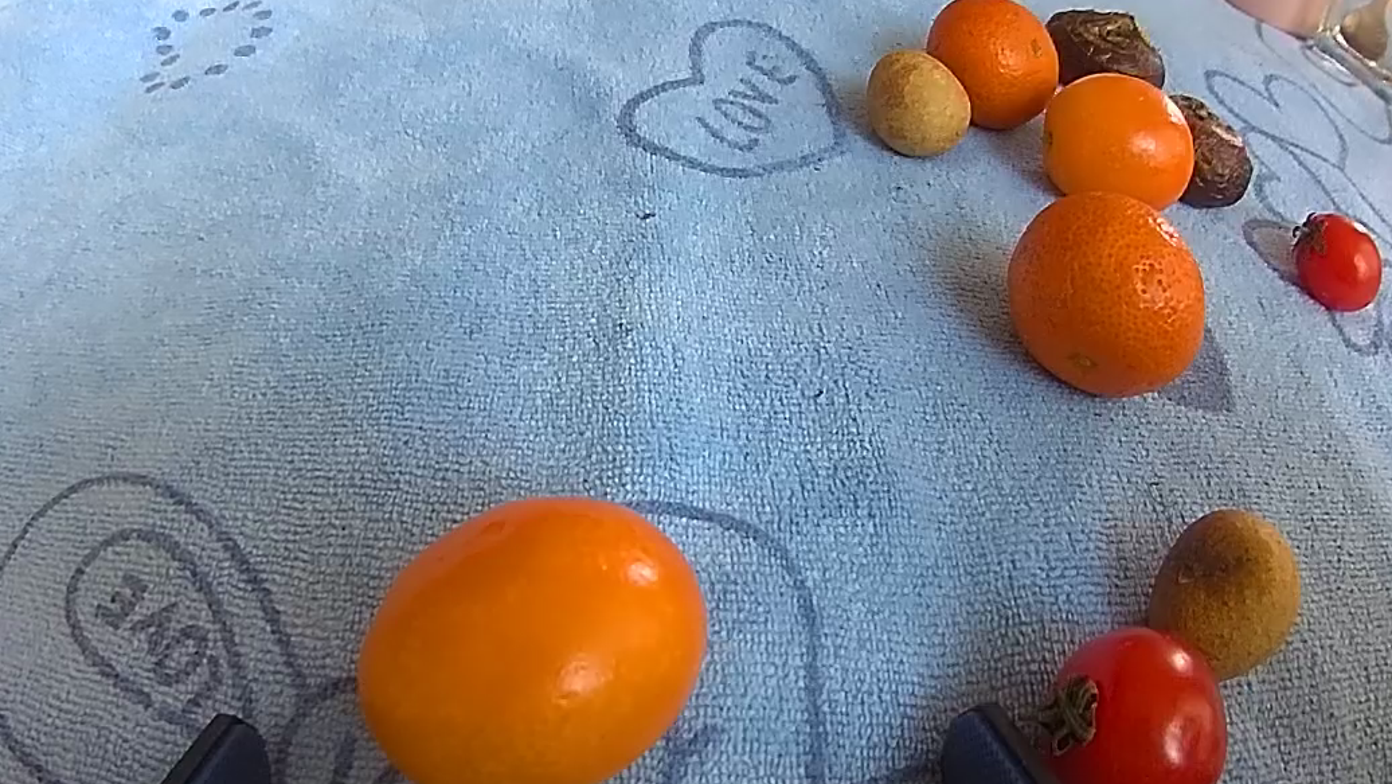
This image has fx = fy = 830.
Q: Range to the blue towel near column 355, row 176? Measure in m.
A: ~0.189 metres
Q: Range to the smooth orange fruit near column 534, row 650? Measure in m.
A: ~0.088 metres
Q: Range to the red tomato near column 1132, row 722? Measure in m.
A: ~0.087 metres
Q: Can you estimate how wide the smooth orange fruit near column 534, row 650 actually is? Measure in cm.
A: ~4.3 centimetres
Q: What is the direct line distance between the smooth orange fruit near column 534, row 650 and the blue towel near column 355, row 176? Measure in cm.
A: ~14.8 centimetres
